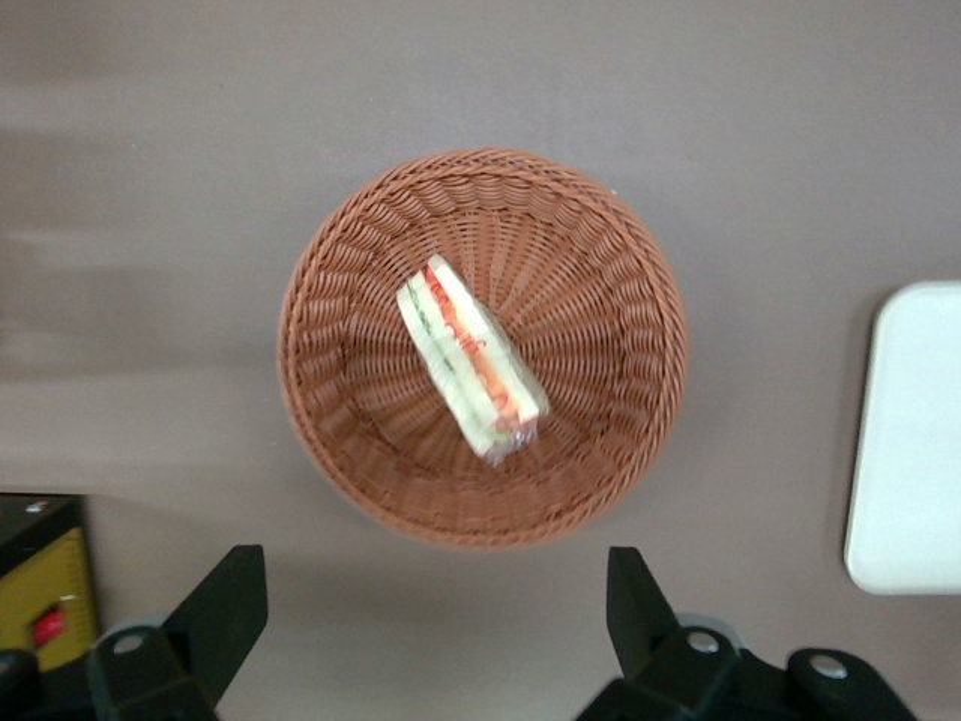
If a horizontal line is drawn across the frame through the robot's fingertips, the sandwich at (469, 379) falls above it.
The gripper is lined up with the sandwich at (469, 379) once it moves 4 millimeters to the right and 12 millimeters up.
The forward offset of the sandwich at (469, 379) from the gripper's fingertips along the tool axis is 206 millimeters.
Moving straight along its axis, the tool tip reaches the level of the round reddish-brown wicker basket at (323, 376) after 286 millimeters.
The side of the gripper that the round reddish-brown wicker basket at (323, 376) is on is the left.
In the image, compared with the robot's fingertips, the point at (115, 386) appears higher.
